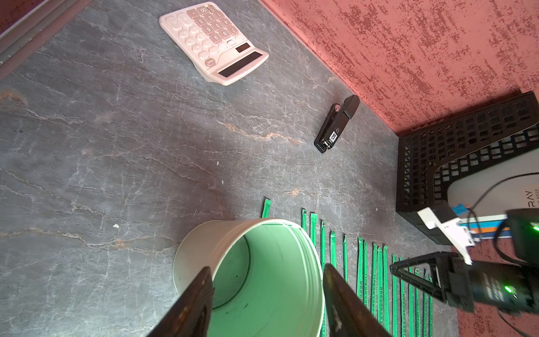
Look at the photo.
> Seen from the camera, does reaching the black stapler from its right put the hand between the calculator and the black stapler?
No.
> Suppose a coordinate system puts the black stapler at a higher x than the calculator. Toward which image side, left or right, does x increase?
Right.
